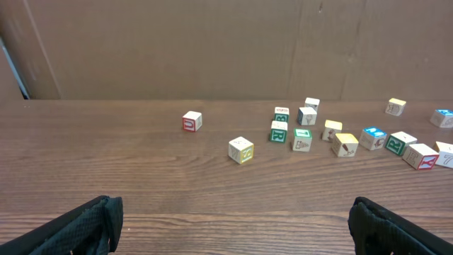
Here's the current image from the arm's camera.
> Imagine looking back at the camera from the far side of the scene. Would the Y-printed cube near <241, 148> be on your left or right compared to the green-faced cube near <400, 140>?
(A) left
(B) right
B
> Is the green-faced cube near <400, 140> closest to the right or left edge of the photo?
(A) left
(B) right
B
